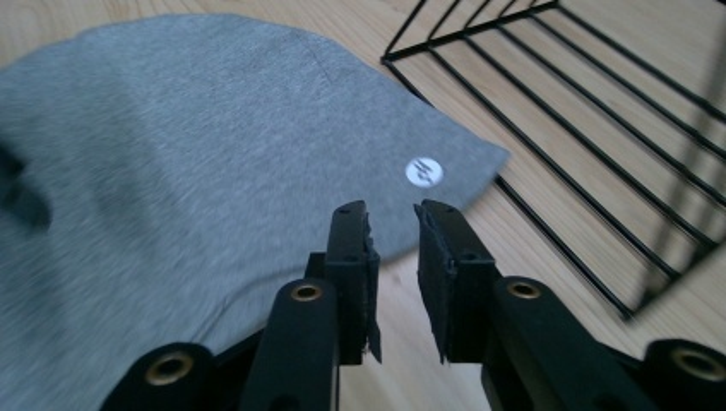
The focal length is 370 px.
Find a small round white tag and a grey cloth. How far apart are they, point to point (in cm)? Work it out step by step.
Small round white tag: pixel (425, 172), depth ~ 19.1 cm
Grey cloth: pixel (201, 127), depth ~ 19.8 cm
Difference across the image ~ 12.1 cm
Depth difference = 19.8 - 19.1 = 0.7 cm
Straight-line distance = sqrt(difference across the image**2 + depth difference**2) = sqrt(12.1**2 + 0.7**2) = 12.1 cm
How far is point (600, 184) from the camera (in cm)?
19.5
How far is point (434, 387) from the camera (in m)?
0.137
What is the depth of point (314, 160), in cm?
19.1
